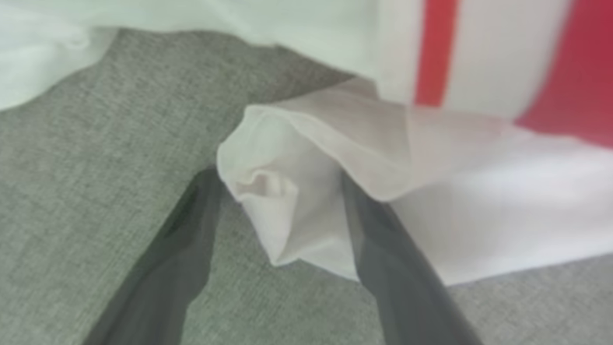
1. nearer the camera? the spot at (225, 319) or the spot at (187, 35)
the spot at (187, 35)
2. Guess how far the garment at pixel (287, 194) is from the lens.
89 mm
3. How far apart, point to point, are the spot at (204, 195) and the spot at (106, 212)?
29 mm
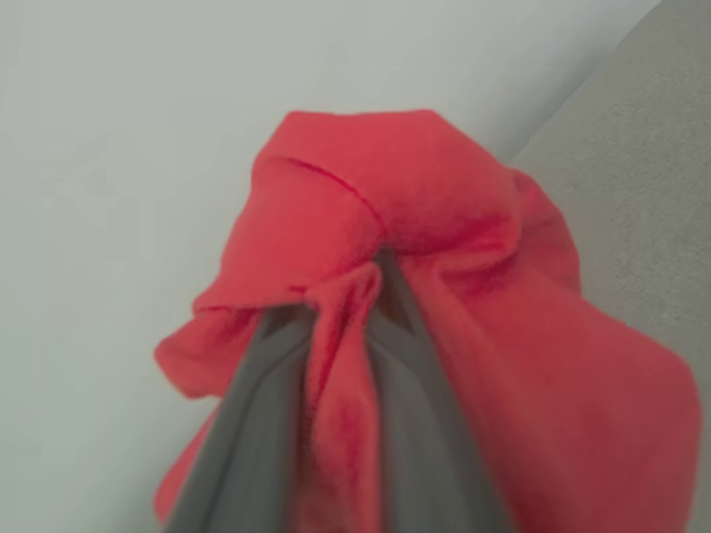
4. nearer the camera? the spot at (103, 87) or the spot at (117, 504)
the spot at (103, 87)
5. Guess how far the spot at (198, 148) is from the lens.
469 mm
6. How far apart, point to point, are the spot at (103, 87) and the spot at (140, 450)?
452 mm
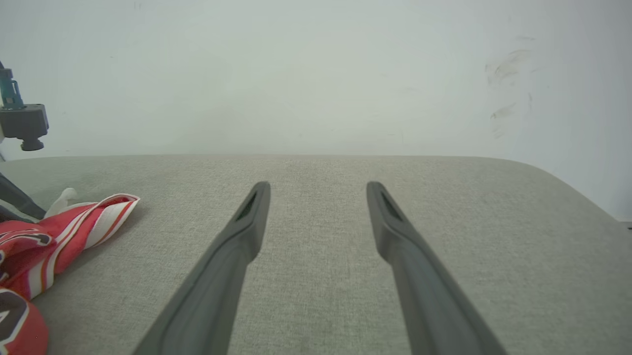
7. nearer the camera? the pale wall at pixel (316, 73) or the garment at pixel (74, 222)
the garment
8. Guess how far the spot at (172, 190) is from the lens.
306 mm
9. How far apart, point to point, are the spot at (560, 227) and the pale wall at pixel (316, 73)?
449 mm
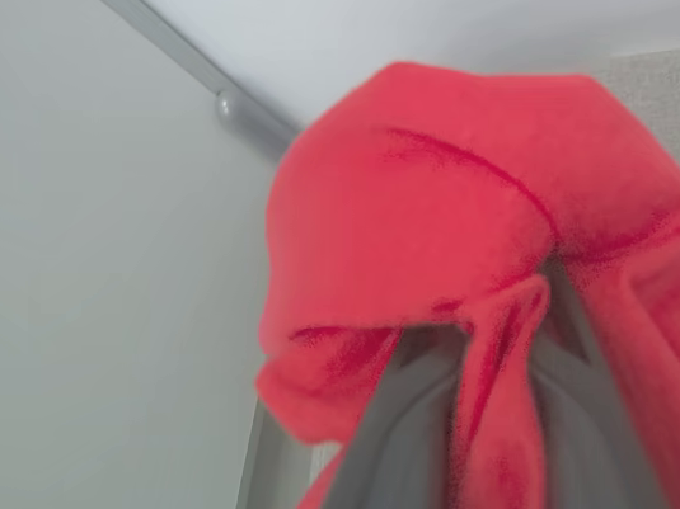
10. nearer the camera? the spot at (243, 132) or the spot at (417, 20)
the spot at (417, 20)
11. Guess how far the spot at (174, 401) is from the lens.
650 mm
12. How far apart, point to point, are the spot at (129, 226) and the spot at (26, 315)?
118 mm
